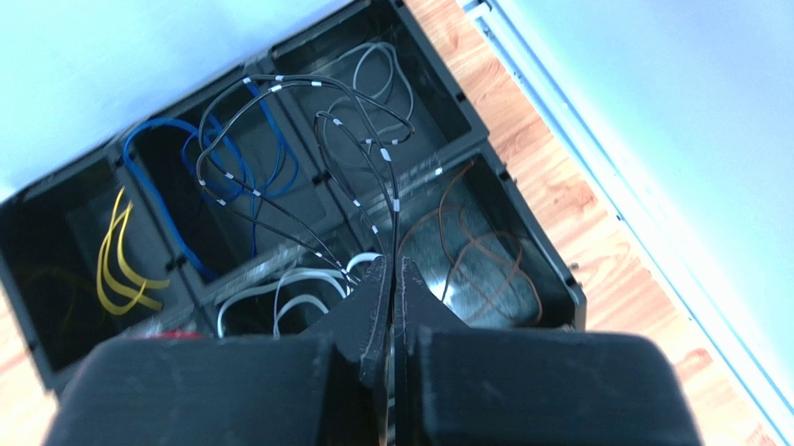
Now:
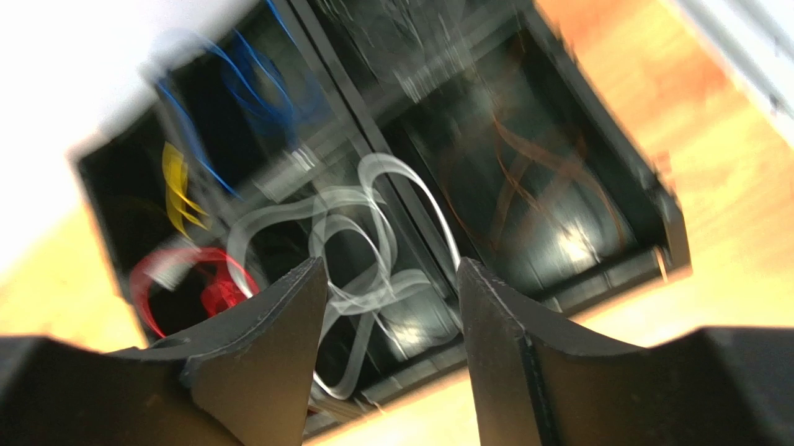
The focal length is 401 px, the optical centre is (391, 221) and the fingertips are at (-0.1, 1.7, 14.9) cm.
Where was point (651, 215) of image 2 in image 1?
[565, 303]
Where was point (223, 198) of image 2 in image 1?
[203, 283]
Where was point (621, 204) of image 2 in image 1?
[538, 290]
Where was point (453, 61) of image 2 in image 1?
[426, 171]
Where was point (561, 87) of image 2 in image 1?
[505, 204]
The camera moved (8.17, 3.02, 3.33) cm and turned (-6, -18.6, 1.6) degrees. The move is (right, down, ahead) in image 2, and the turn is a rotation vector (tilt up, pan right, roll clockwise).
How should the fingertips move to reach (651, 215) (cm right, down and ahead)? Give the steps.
Match in image 1: (565, 303)
Lens distortion: small
Without the rotation = (565, 303) rotated by (6, 18.6, -1.6) degrees = (750, 266)
Disparity in x = 750 - 651 = 99 px
Pixels from centre = 750 - 391 = 359 px
Depth = (focal length × move right - pixels from centre × move ahead) / disparity = (401 × 8.17 - 359 × 3.33) / 99 = (3276.17 - 1195.47) / 99 = 2080.7 / 99 = 21.0 cm
Right of the camera = (x - centre x) × depth / focal length = (651 - 391) × 21.0 / 401 = 13.6 cm
Down from the camera = (y - centre y) × depth / focal length = (215 - 221) × 21.0 / 401 = -0.3 cm
Offset = (right, down, depth) - fingertips = (13.6, -0.3, 21.0) - (-0.1, 1.7, 14.9) = (13.7, -2.0, 6.1) cm
Between the fingers? no
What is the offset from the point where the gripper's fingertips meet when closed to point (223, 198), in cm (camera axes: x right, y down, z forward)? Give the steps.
Match in image 1: (203, 283)
Lens distortion: small
Without the rotation = (203, 283) rotated by (6, 18.6, -1.6) degrees = (347, 240)
Disparity in x = 347 - 223 = 124 px
Pixels from centre = 347 - 391 = -44 px
Depth = (focal length × move right - pixels from centre × move ahead) / disparity = (401 × 8.17 - (-44) × 3.33) / 124 = (3276.17 - (-146.52)) / 124 = 3422.69 / 124 = 27.6 cm
Right of the camera = (x - centre x) × depth / focal length = (223 - 391) × 27.6 / 401 = -11.6 cm
Down from the camera = (y - centre y) × depth / focal length = (198 - 221) × 27.6 / 401 = -1.6 cm
Offset = (right, down, depth) - fingertips = (-11.6, -1.6, 27.6) - (-0.1, 1.7, 14.9) = (-11.5, -3.3, 12.7) cm
Between the fingers? no
